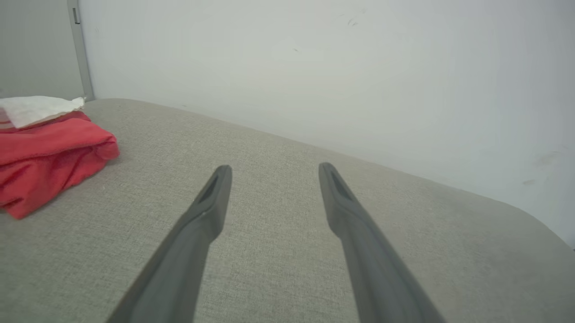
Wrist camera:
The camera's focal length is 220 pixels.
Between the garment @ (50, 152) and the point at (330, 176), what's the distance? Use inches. 10.9
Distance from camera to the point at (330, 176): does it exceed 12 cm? no
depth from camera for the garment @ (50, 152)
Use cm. 20.7
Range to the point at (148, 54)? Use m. 0.566
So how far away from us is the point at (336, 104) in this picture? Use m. 0.593
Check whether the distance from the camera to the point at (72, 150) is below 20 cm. no
